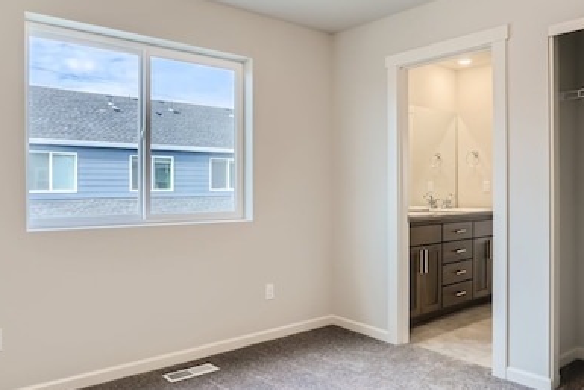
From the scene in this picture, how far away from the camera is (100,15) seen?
114 inches

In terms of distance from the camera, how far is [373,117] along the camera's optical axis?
12.4ft

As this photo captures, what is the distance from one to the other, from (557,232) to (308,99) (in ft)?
6.77

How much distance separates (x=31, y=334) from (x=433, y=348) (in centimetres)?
265

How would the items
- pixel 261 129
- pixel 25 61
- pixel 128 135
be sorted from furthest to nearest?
pixel 261 129
pixel 128 135
pixel 25 61

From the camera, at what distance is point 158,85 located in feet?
10.7

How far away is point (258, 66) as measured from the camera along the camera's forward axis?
3656 mm

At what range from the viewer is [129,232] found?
3016 mm

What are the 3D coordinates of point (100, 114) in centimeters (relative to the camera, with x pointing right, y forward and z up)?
(-119, 301, 50)

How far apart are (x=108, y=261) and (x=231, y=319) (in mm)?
1024

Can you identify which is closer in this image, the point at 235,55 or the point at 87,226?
the point at 87,226

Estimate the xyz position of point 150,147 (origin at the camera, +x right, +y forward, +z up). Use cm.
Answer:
(-94, 321, 31)

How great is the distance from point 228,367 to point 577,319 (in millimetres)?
2417

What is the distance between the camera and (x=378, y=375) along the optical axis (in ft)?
9.93

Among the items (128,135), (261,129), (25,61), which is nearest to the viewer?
(25,61)

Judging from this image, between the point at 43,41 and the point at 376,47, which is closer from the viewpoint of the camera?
the point at 43,41

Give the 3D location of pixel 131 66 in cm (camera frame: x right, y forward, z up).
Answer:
(-105, 315, 84)

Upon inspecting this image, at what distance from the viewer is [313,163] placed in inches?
158

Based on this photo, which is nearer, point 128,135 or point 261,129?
point 128,135

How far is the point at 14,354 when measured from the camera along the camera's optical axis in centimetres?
258

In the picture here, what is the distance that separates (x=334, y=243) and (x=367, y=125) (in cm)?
105

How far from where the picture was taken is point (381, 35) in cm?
372

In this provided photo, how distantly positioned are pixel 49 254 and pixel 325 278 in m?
2.22
